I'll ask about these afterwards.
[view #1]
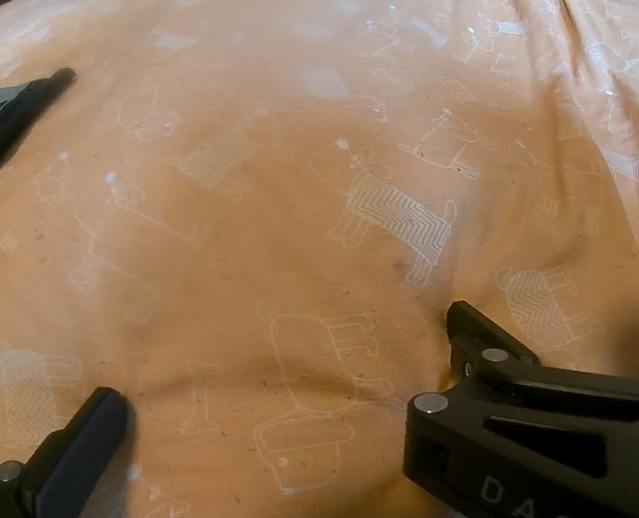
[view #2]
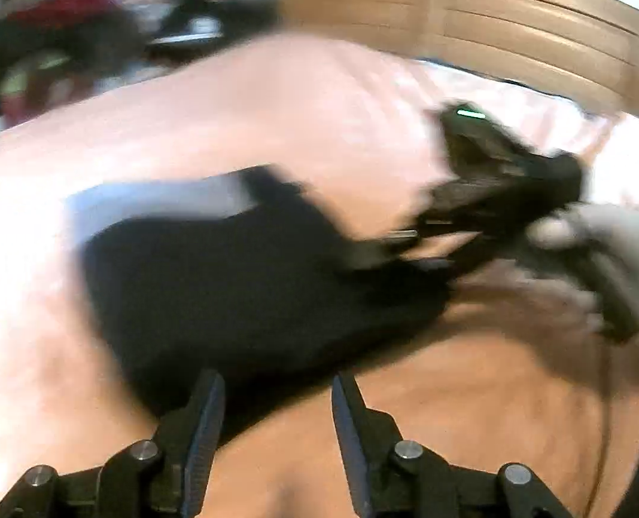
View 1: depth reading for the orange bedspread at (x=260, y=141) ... 3.5 inches
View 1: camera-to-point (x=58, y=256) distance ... 3.1 inches
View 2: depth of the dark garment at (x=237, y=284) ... 8.9 inches
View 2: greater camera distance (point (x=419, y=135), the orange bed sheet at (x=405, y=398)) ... point (x=419, y=135)
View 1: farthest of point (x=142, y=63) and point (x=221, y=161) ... point (x=142, y=63)
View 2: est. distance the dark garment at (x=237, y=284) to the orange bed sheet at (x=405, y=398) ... 4.7 inches
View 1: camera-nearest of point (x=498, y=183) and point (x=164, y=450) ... point (x=164, y=450)
